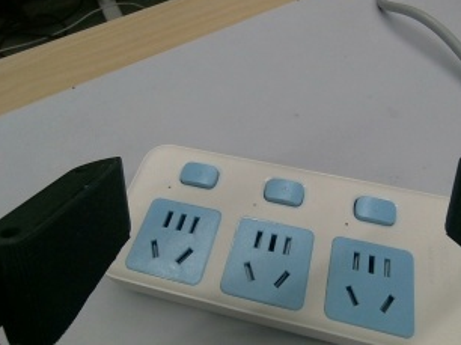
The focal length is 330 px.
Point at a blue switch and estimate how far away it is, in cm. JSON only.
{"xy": [375, 210], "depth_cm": 14.7}
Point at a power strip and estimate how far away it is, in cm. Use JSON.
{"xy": [314, 253], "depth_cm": 14.0}
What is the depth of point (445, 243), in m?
0.141
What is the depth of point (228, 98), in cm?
23.0
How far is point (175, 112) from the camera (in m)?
0.224
